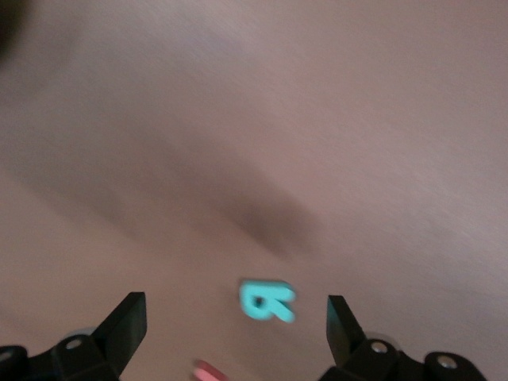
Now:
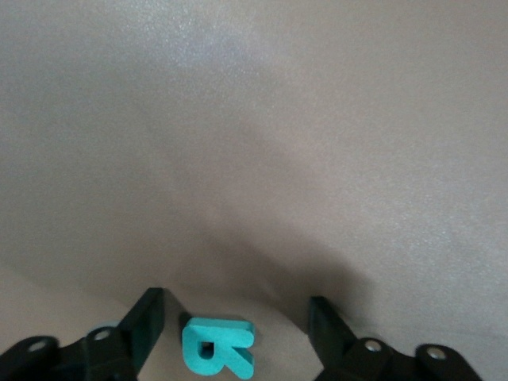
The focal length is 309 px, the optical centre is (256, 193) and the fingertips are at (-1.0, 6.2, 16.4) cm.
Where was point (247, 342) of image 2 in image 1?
[287, 297]
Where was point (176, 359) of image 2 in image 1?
[235, 308]
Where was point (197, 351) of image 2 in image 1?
[251, 302]
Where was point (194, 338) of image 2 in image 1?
[248, 294]
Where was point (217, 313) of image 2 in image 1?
[264, 277]
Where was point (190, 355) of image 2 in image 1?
[246, 305]
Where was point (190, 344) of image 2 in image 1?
[245, 297]
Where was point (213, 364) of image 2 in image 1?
[263, 311]
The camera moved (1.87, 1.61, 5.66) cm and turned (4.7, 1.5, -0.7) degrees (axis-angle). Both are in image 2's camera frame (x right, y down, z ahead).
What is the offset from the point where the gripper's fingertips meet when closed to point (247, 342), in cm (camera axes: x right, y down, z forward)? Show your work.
In image 1: (287, 297)
Lens distortion: small
Without the rotation = (287, 297) rotated by (-4.7, -1.5, 0.7) degrees = (278, 326)
Shift in x = 278 - 247 = 31 px
Pixels from centre = 278 - 256 = 22 px
Depth = (focal length · move right - pixels from centre · move ahead) / shift = (309 · 1.87 - 22 · 5.66) / 31 = (577.83 - 124.52) / 31 = 453.31 / 31 = 14.6 cm
Right of the camera = (x - centre x) · depth / focal length = (247 - 256) · 14.6 / 309 = -0.4 cm
Down from the camera = (y - centre y) · depth / focal length = (342 - 193) · 14.6 / 309 = 7.0 cm
From the fingertips = (right, down, depth) - fingertips = (-0.4, 7.0, 14.6) - (-1.0, 6.2, 16.4) = (0.6, 0.8, -1.8) cm
Between the fingers? yes
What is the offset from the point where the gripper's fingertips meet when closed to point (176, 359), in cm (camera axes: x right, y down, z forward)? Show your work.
In image 1: (235, 308)
Lens distortion: small
Without the rotation = (235, 308) rotated by (-4.7, -1.5, 0.7) degrees = (224, 338)
Shift in x = 224 - 176 = 48 px
Pixels from centre = 224 - 256 = -32 px
Depth = (focal length · move right - pixels from centre · move ahead) / shift = (309 · 1.87 - (-32) · 5.66) / 48 = (577.83 - (-181.12)) / 48 = 758.95 / 48 = 15.8 cm
Right of the camera = (x - centre x) · depth / focal length = (176 - 256) · 15.8 / 309 = -4.1 cm
Down from the camera = (y - centre y) · depth / focal length = (359 - 193) · 15.8 / 309 = 8.5 cm
From the fingertips = (right, down, depth) - fingertips = (-4.1, 8.5, 15.8) - (-1.0, 6.2, 16.4) = (-3.1, 2.3, -0.6) cm
Between the fingers? no
